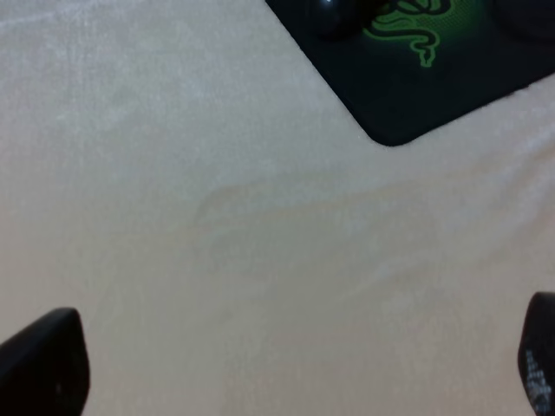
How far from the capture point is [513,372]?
13.04 inches

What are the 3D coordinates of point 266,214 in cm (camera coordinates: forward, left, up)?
(38.8, 1.2, -0.3)

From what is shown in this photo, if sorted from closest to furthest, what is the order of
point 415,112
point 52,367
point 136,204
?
point 52,367
point 136,204
point 415,112

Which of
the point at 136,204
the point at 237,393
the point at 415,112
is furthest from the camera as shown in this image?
the point at 415,112

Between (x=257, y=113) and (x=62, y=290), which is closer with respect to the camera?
(x=62, y=290)

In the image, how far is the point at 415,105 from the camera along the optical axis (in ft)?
1.428

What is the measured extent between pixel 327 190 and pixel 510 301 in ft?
0.482

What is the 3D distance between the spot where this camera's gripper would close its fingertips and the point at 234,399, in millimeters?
222

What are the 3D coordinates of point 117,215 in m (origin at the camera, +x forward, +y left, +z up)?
(0.390, 0.122, -0.003)

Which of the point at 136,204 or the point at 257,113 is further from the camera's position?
the point at 257,113

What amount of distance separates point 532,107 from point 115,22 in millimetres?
373

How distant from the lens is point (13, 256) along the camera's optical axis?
375 millimetres

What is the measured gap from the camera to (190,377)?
0.332 metres

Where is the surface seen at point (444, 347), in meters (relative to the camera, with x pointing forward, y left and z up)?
(0.339, -0.104, -0.088)

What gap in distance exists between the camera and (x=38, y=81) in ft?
1.496

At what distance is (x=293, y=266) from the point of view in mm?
368

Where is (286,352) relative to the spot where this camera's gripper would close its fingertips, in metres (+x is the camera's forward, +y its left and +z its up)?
(0.215, 0.001, -0.061)

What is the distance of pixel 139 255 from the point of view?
1.226ft

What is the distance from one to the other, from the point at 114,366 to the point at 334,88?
275 mm

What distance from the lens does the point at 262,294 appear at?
35.8 cm

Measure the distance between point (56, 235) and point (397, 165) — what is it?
0.259m

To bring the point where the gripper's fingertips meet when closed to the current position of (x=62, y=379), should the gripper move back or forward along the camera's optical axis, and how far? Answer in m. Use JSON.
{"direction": "back", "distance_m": 0.021}

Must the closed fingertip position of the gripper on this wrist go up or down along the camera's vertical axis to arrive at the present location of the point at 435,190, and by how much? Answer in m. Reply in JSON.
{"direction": "up", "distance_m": 0.046}

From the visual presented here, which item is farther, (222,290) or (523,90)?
(523,90)

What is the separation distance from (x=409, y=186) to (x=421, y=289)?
8.2 cm

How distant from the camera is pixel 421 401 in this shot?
1.062 feet

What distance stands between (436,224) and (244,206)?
0.462 feet
